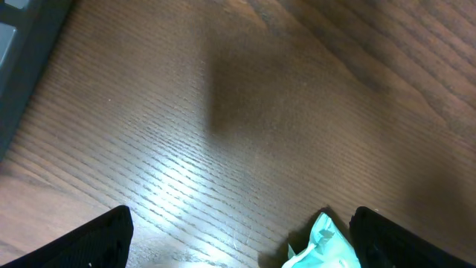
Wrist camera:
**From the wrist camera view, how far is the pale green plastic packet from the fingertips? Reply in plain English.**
The pale green plastic packet lies roughly 12.8 cm from the fingertips.

